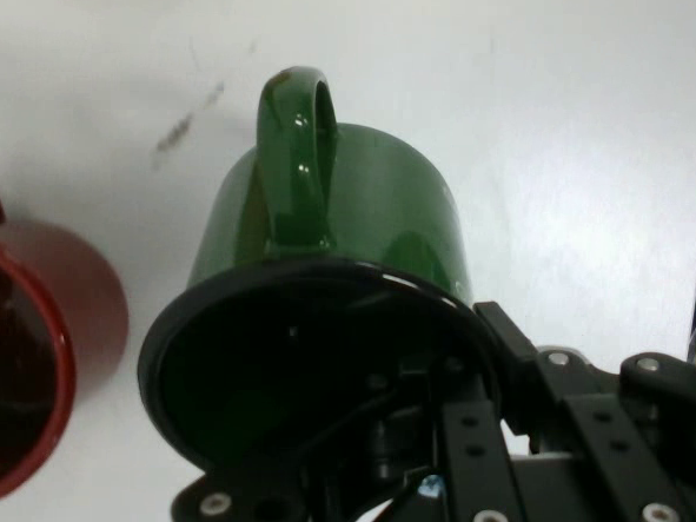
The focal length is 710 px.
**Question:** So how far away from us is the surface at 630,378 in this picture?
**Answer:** roughly 0.146 m

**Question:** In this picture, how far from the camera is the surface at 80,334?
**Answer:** roughly 0.250 m

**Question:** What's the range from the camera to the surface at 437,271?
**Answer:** roughly 0.159 m

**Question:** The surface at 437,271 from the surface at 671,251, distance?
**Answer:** roughly 0.209 m

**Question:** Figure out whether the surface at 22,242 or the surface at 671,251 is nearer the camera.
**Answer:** the surface at 22,242

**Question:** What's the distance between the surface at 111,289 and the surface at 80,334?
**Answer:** roughly 0.051 m

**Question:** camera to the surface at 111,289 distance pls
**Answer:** roughly 0.299 m

